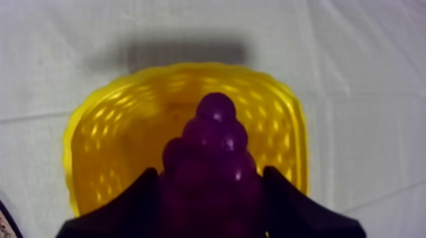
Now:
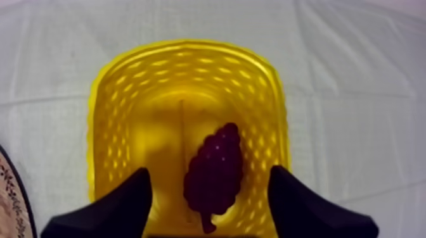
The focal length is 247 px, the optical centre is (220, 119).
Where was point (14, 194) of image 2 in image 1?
[3, 227]
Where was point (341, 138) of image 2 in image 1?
[350, 145]
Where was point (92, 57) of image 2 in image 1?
[63, 65]
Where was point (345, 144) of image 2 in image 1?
[353, 151]
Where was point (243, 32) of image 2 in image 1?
[247, 24]
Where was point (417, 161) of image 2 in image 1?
[419, 161]
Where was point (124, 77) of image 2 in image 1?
[104, 110]
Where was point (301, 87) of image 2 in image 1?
[312, 90]
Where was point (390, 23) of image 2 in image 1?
[404, 11]
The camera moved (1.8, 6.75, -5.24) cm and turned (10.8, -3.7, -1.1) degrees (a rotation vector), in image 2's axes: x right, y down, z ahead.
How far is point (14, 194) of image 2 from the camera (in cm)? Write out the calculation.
In image 1: (3, 227)
Lens distortion: too large to triangulate
Estimated depth ≈ 24.5 cm
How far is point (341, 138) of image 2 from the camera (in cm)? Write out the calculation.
In image 1: (350, 145)
Lens distortion: too large to triangulate
Estimated depth ≈ 33.7 cm
